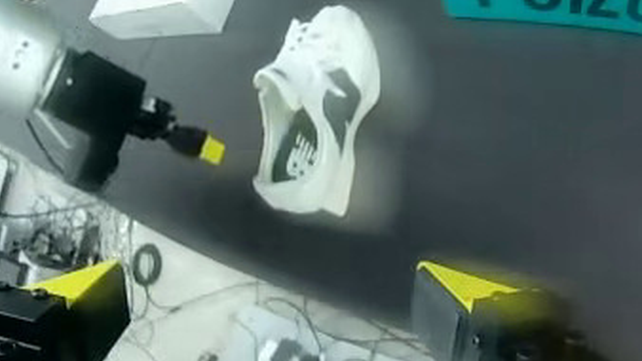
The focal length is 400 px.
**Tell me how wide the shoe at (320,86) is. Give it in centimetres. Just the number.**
13.6

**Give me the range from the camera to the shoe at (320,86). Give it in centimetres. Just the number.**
46.5

